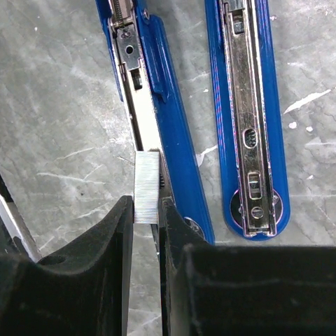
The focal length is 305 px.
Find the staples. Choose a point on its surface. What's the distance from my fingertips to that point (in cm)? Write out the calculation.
Where the fingertips would meet: pixel (147, 204), depth ≈ 14.9 cm
Staples: pixel (147, 188), depth ≈ 14.2 cm
Ahead = object depth - fingertip depth = 14.2 - 14.9 = -0.7 cm
Right of the fingertips ≈ 0.0 cm
Down from the fingertips ≈ -0.9 cm
Straight-line distance = sqrt(ahead^2 + right^2 + down^2) = sqrt((-0.7)^2 + 0.0^2 + (-0.9)^2) = 1.1 cm
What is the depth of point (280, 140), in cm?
16.1
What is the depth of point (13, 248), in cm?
23.1
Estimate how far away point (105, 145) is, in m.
0.20
